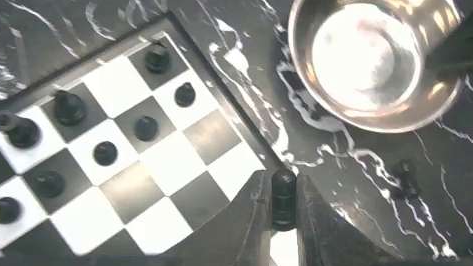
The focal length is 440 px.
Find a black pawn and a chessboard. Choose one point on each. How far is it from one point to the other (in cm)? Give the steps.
Black pawn: at (18, 127), depth ≈ 26.2 cm
Chessboard: at (89, 169), depth ≈ 27.3 cm
Difference across the image ≈ 4.7 cm
Depth difference = 27.3 - 26.2 = 1.1 cm
Total distance = √(difference across the image² + depth difference²) = √(4.7² + 1.1²) = 4.8 cm
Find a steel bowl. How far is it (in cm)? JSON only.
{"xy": [375, 14], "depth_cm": 36.4}
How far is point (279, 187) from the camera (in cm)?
14.0
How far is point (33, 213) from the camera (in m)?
0.260
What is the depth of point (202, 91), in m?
0.304
